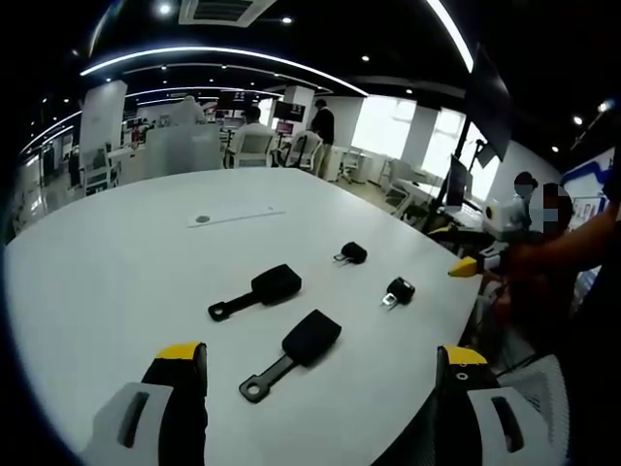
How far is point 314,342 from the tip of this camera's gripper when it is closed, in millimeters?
138

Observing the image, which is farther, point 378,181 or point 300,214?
point 378,181

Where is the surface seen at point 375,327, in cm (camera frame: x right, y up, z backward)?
(9.2, -13.1, -31.3)

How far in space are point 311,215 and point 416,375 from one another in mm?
517

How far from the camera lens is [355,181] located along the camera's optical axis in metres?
4.554

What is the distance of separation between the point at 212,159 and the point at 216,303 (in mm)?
970

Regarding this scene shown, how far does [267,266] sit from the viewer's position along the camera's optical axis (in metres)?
0.384

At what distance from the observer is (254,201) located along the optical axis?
0.633 metres

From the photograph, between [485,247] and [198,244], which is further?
[198,244]

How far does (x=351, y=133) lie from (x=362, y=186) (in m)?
2.255

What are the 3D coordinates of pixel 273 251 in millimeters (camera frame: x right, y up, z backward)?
(-99, -8, -427)

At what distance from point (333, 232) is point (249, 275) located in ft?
0.915

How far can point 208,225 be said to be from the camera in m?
0.455

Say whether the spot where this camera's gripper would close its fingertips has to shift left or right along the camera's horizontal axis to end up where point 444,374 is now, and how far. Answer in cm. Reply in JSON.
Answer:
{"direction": "right", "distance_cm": 5.4}

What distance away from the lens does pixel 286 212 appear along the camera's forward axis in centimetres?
60.8

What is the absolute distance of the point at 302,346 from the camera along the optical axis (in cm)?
23.5

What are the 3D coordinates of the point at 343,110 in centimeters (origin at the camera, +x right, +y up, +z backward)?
(72.5, 416.9, -518.5)

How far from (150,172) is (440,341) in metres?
1.280

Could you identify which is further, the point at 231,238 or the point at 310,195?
the point at 310,195

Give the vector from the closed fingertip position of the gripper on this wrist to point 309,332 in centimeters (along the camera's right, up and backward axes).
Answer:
(-1.8, -5.0, -13.5)

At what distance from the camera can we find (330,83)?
453.6 centimetres

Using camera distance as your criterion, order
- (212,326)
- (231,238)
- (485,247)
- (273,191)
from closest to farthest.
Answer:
(212,326) < (485,247) < (231,238) < (273,191)

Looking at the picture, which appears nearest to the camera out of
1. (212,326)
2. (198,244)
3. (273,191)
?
(212,326)

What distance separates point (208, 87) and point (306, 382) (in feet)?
22.334

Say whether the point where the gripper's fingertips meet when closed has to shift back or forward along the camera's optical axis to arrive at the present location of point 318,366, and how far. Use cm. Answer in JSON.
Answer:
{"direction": "forward", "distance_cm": 12.3}

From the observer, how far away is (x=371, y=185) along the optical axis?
4.506m

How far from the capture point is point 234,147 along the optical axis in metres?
1.989
